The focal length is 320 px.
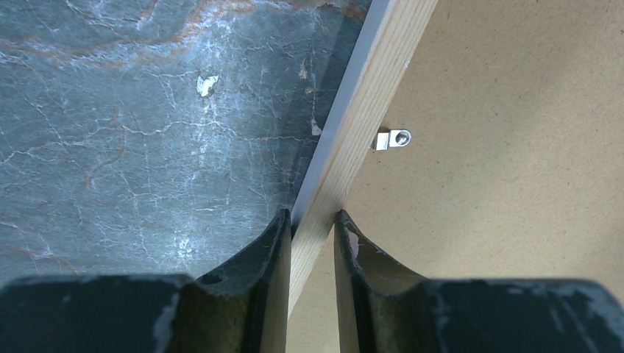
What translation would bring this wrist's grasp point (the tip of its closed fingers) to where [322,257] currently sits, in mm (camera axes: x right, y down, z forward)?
(5, 25, 23)

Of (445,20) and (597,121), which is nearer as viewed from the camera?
(445,20)

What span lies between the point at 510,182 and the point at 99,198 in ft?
0.627

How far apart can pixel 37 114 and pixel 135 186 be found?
0.044 metres

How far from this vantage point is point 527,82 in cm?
12.4

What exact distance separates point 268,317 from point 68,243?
0.141m

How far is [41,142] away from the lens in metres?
0.129

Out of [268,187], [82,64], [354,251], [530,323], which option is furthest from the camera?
[268,187]

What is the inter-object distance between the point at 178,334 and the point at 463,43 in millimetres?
124

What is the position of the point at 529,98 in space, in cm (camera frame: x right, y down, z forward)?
(8.6, -3.2, 12.7)

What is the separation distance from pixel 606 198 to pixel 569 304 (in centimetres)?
17.3

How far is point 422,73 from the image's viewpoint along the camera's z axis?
0.119m

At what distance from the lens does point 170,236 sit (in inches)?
6.33

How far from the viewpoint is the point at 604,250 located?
17.9cm

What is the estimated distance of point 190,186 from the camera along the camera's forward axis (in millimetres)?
146

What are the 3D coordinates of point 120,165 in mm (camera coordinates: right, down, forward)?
(-86, -5, 138)

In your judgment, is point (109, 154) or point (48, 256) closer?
point (109, 154)

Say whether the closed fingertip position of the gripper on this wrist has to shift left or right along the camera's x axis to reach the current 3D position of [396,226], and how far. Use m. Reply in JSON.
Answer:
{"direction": "right", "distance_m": 0.041}

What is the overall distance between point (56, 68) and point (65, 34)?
0.014 m

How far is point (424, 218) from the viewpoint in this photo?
158mm

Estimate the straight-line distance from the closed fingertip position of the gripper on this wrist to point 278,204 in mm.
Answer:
19

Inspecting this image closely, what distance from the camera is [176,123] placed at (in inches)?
5.12

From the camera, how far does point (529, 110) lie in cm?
13.0

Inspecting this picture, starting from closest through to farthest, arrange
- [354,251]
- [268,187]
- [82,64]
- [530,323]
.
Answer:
[530,323]
[354,251]
[82,64]
[268,187]

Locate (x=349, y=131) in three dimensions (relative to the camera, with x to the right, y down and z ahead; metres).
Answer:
(0.012, -0.017, 0.118)

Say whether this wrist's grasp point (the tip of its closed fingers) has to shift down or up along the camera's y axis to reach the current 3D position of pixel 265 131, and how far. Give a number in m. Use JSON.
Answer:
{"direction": "up", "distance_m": 0.038}

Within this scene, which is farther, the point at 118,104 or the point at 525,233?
the point at 525,233
